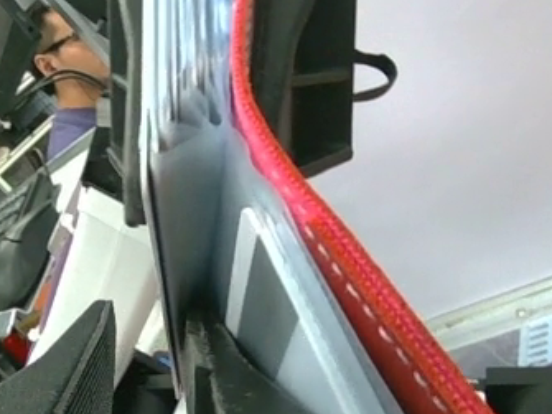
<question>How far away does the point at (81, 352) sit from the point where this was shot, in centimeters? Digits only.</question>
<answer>10.8</answer>
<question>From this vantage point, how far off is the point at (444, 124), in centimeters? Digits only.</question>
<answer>65.7</answer>
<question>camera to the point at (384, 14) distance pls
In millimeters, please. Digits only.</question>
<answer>616</answer>
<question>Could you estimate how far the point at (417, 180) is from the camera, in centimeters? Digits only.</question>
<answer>69.7</answer>
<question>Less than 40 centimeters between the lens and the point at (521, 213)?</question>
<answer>no</answer>
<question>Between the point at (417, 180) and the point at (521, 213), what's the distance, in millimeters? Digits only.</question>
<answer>96</answer>
